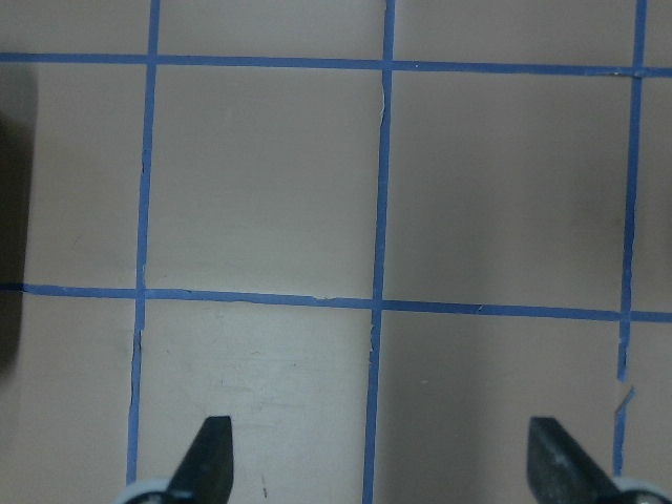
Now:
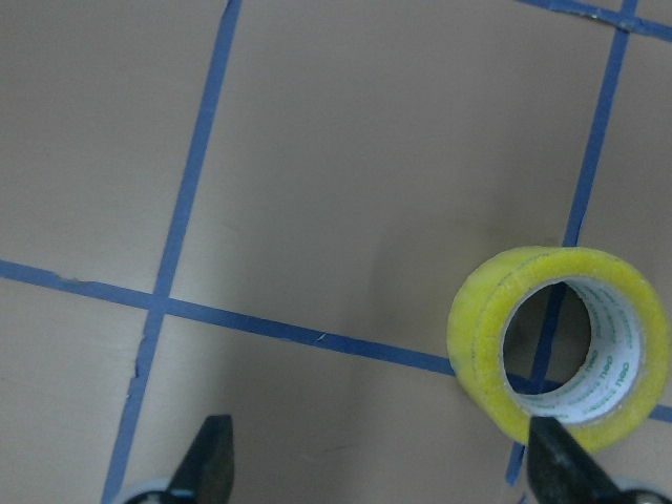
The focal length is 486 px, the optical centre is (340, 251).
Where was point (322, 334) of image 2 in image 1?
[480, 306]
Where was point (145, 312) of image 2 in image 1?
[370, 311]
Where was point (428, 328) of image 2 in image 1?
[547, 290]
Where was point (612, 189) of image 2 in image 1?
[651, 180]
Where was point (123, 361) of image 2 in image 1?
[362, 343]
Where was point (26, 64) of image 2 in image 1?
[275, 177]
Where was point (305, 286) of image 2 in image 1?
[463, 278]
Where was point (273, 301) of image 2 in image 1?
[445, 291]
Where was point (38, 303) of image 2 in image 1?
[306, 316]
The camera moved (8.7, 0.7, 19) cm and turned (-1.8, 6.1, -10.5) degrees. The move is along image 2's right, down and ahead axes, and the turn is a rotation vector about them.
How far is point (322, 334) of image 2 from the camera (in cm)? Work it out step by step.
Match in image 1: (480, 306)
Lens distortion: small
Corrected for the turn = (480, 306) rotated by (1.8, -6.1, 10.5) degrees = (415, 309)
Parallax in x = 415 - 322 = 93 px
Pixels from centre = 415 - 340 = 75 px
Depth = (focal length * move right - pixels from centre * move ahead) / parallax = (486 * 8.7 - 75 * 19) / 93 = (4228.2 - 1425) / 93 = 2803.2 / 93 = 30.1 cm
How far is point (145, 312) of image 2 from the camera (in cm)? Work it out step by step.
Match in image 1: (370, 311)
Lens distortion: small
Corrected for the turn = (370, 311) rotated by (1.8, -6.1, 10.5) degrees = (308, 295)
Parallax in x = 308 - 145 = 163 px
Pixels from centre = 308 - 340 = -32 px
Depth = (focal length * move right - pixels from centre * move ahead) / parallax = (486 * 8.7 - (-32) * 19) / 163 = (4228.2 - (-608)) / 163 = 4836.2 / 163 = 29.7 cm
